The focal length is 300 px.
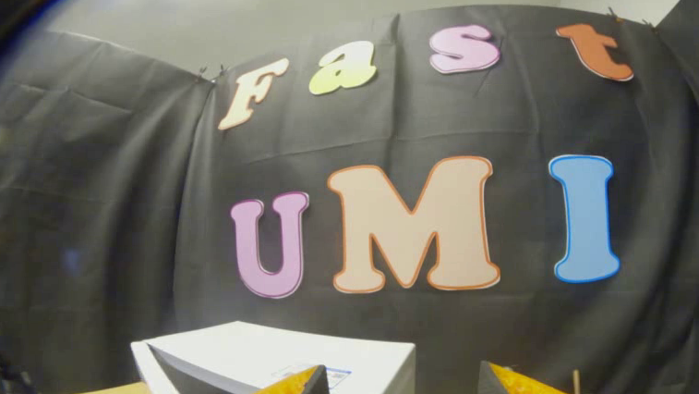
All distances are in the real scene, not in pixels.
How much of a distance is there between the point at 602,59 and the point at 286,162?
939 mm

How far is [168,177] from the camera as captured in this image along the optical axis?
96.8cm

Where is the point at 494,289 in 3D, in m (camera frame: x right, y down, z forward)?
(0.275, 0.196, 0.491)

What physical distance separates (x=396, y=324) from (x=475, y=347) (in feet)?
0.57

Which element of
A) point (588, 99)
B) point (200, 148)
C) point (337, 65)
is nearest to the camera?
point (588, 99)

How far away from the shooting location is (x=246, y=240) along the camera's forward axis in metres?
0.79

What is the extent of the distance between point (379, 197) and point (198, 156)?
2.545ft

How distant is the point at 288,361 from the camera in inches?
13.96

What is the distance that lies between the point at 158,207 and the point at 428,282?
0.95 meters

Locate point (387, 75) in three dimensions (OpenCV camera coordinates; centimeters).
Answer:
(8.6, -37.5, 73.5)

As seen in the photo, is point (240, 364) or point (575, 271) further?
point (575, 271)

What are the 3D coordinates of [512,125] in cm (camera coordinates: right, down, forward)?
(34.1, -19.3, 56.3)

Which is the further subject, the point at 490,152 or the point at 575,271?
the point at 490,152

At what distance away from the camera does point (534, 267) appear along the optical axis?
46.9cm

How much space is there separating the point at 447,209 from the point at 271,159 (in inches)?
20.06

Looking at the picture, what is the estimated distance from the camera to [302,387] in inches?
4.41

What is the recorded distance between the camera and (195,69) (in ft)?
3.58

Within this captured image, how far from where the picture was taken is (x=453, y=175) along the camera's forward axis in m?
0.58

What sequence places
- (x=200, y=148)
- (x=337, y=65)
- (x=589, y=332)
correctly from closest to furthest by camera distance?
(x=589, y=332)
(x=337, y=65)
(x=200, y=148)

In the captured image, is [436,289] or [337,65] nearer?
[436,289]

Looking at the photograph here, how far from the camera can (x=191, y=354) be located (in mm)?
345

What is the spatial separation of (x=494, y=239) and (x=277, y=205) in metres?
0.53

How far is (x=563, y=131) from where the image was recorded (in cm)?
50.9
